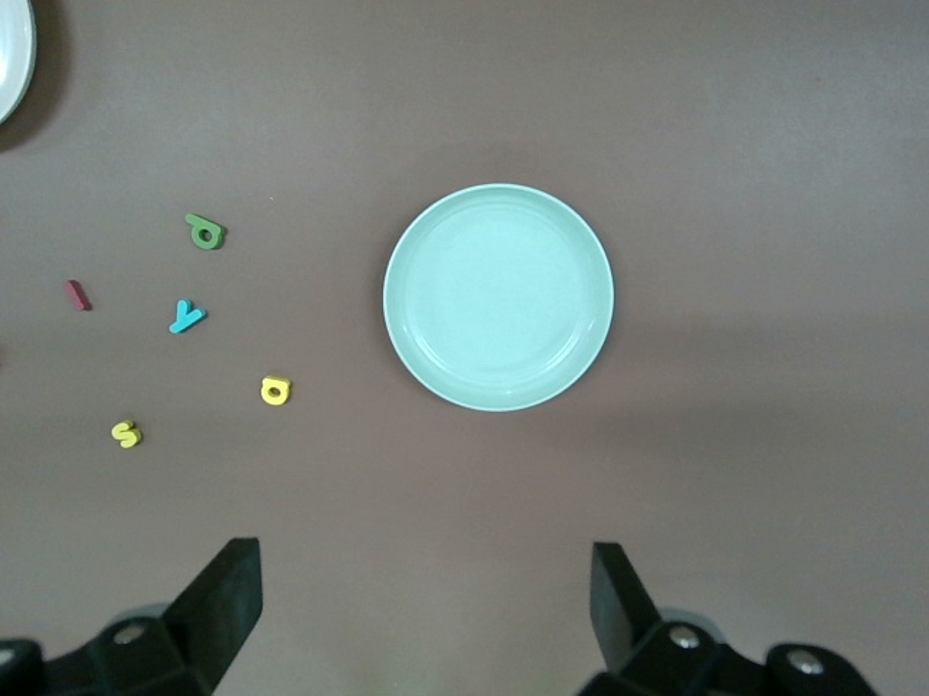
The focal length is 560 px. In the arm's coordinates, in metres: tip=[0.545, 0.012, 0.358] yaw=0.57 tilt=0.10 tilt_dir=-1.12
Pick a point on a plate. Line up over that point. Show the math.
Plate: pixel (498, 282)
Going straight down, the gripper lands at: (456, 331)
Gap right in the image ≈ 0.039 m
Gap up in the image ≈ 0.044 m
Image right, in the arm's axes = (cos(yaw), sin(yaw)) = (cos(0.57), sin(0.57)) = (0.842, 0.540)
Image up, in the arm's axes = (-sin(yaw), cos(yaw)) = (-0.540, 0.842)
Move = gap right * image right + gap up * image up = 0.039 * (0.842, 0.540) + 0.044 * (-0.540, 0.842) = (0.009, 0.058) m
Target = tip + move = (0.545, 0.012) + (0.009, 0.058) = (0.554, 0.070) m
Length of the move = sqrt(0.009^2 + 0.058^2) = 0.059 m
Lined up before the move (within 0.02 m)? 0.059 >= 0.02, so no
